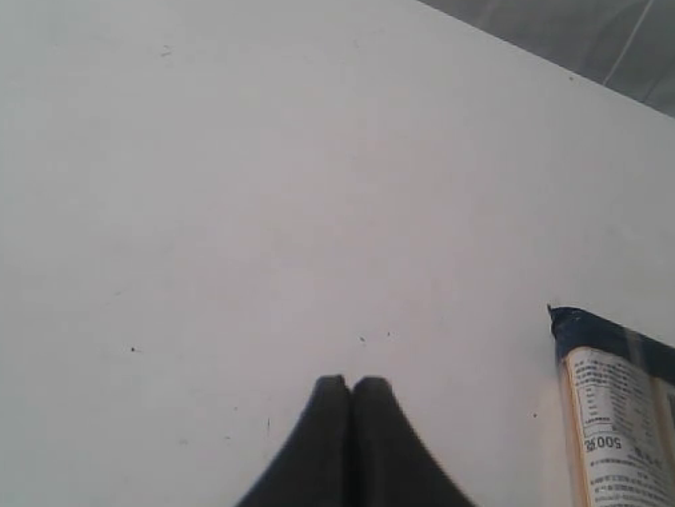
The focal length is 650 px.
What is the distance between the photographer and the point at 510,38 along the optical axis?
71.8 cm

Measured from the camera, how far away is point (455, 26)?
2.136 ft

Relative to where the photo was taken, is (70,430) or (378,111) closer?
(70,430)

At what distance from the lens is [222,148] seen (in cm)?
39.3

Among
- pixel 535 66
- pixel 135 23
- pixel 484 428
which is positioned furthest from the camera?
pixel 535 66

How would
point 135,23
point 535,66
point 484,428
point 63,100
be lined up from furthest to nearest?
point 535,66
point 135,23
point 63,100
point 484,428

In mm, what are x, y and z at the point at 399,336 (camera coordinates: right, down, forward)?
(31, 41, 326)

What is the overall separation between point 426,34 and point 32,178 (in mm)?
406

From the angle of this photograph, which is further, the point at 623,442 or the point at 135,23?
the point at 135,23

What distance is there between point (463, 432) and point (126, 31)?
1.142ft

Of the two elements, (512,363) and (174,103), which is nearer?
(512,363)

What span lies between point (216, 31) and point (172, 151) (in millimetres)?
161

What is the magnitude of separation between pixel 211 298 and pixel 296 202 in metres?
0.094

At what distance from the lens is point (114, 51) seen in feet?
1.423

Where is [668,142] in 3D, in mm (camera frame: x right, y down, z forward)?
(303, -102, 603)

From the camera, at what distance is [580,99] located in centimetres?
61.3

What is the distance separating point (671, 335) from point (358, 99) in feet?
0.864

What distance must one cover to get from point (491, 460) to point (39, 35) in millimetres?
369

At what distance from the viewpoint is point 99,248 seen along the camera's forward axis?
1.016 ft

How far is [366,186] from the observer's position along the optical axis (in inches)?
16.13

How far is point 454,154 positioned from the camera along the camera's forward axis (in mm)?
471

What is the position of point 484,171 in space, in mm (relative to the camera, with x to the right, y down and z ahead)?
(105, -58, 467)

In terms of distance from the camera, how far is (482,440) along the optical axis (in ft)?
0.970
